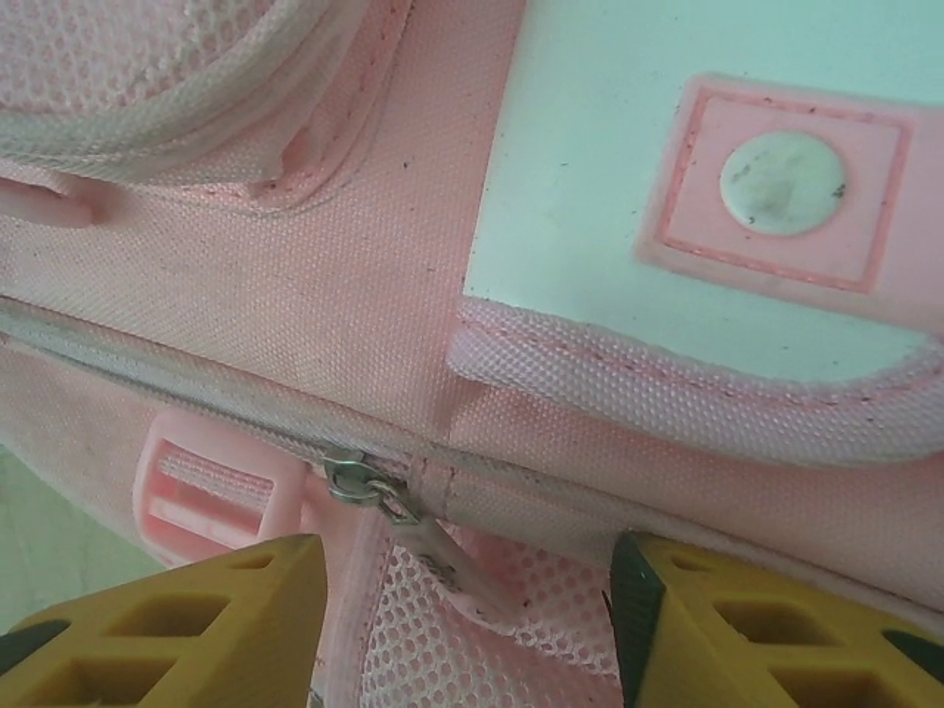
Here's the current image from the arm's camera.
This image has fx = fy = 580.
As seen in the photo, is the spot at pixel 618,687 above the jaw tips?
No.
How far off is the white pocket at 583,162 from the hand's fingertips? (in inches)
2.5 inches.
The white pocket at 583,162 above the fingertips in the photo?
Yes.
